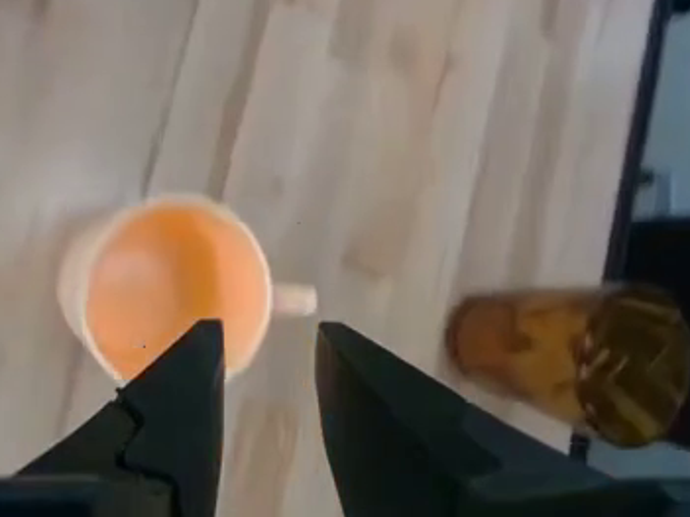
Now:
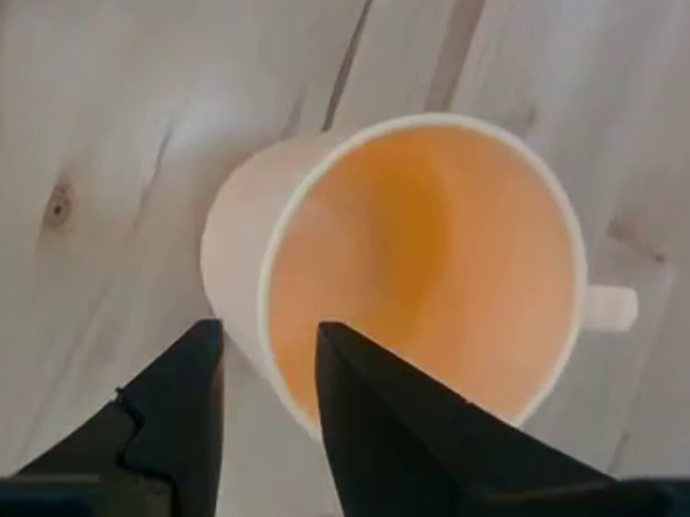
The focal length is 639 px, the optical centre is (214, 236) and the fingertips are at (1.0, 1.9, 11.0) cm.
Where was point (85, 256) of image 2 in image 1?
out of view
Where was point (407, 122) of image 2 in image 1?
[162, 200]
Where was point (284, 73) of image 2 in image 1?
[111, 167]
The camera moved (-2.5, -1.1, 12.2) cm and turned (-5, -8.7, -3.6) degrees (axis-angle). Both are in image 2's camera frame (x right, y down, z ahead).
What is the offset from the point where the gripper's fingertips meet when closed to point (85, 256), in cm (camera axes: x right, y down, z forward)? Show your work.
Match in image 1: out of view, so can't triangulate
Depth by eye ~ 22.5 cm
Right of the camera = (x - centre x) * depth / focal length = (85 - 214) * 22.5 / 639 = -4.5 cm
Down from the camera = (y - centre y) * depth / focal length = (256 - 236) * 22.5 / 639 = 0.7 cm
Offset = (right, down, depth) - fingertips = (-4.5, 0.7, 22.5) - (1.0, 1.9, 11.0) = (-5.5, -1.2, 11.5) cm
Between the fingers? no
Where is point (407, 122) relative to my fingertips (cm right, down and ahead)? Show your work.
Match in image 1: (162, 200)
Lens distortion: small
Without the rotation = (162, 200) rotated by (5, 8.7, 3.6) degrees = (263, 143)
Shift in x = 263 - 407 = -144 px
Pixels from centre = 263 - 214 = 49 px
Depth = (focal length * move right - pixels from centre * move ahead) / shift = (639 * (-2.5) - 49 * 12.2) / (-144) = (-1597.5 - 597.8) / (-144) = -2195.3 / (-144) = 15.2 cm
Right of the camera = (x - centre x) * depth / focal length = (407 - 214) * 15.2 / 639 = 4.6 cm
Down from the camera = (y - centre y) * depth / focal length = (122 - 236) * 15.2 / 639 = -2.7 cm
Offset = (right, down, depth) - fingertips = (4.6, -2.7, 15.2) - (1.0, 1.9, 11.0) = (3.6, -4.6, 4.2) cm
Between the fingers? no
